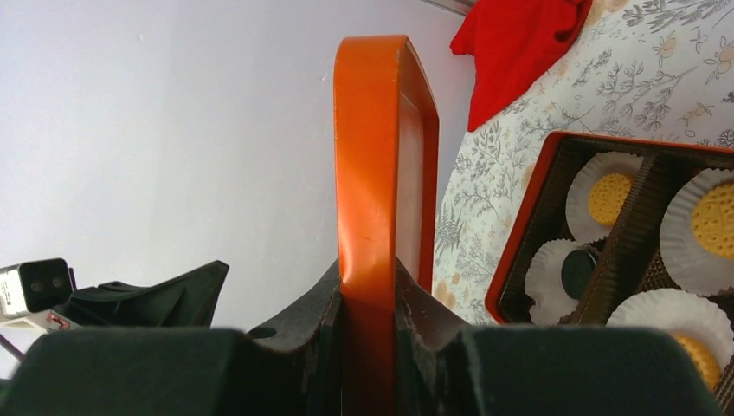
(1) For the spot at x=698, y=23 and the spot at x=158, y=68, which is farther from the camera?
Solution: the spot at x=158, y=68
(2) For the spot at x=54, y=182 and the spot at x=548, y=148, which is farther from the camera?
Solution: the spot at x=54, y=182
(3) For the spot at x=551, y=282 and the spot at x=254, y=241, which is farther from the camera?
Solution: the spot at x=254, y=241
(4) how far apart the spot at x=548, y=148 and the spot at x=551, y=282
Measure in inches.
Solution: about 5.3 inches
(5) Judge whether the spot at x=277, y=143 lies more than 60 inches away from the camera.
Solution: no
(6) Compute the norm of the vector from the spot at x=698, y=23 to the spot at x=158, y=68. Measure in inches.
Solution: about 27.8 inches
